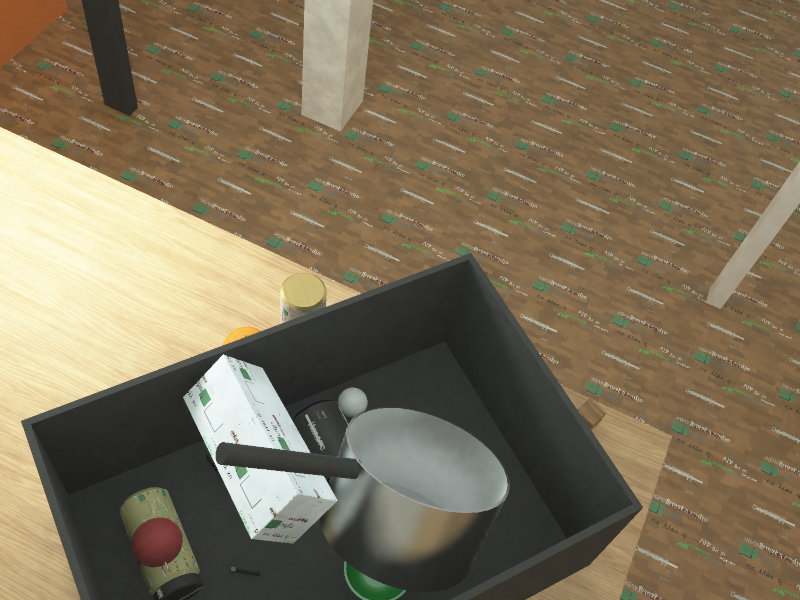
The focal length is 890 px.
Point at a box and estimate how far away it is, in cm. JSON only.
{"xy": [260, 421], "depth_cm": 101.3}
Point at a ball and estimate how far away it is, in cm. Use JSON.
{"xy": [352, 402], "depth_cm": 127.1}
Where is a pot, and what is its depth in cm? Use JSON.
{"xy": [389, 518], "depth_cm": 95.7}
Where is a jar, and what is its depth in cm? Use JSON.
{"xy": [182, 566], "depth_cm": 109.7}
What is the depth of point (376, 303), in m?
1.184
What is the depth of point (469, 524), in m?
0.968
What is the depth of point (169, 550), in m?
1.057
